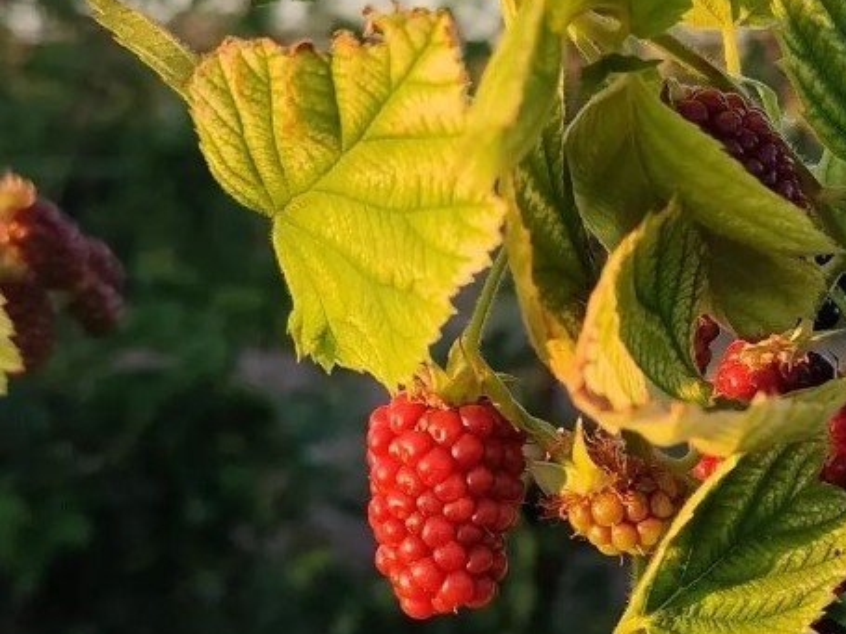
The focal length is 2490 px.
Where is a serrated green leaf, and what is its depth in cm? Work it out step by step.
Pixel: (359, 179)
Edges: (307, 45), (423, 357)
Size in pixels = sqrt((423 - 307)^2 + (357 - 45)^2) = 333 px
Actual size ≈ 3.8 cm
Depth = focal length * actual size / size in pixels = 2490 * 3.8 / 333 = 28.4 cm
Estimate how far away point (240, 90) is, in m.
0.292
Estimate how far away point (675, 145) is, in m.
0.261
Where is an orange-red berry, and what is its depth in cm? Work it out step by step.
Pixel: (443, 501)
Edges: (439, 402), (443, 612)
Size in pixels = sqrt((443 - 439)^2 + (612 - 402)^2) = 210 px
Actual size ≈ 2.7 cm
Depth = focal length * actual size / size in pixels = 2490 * 2.7 / 210 = 32.0 cm
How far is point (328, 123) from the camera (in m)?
0.291
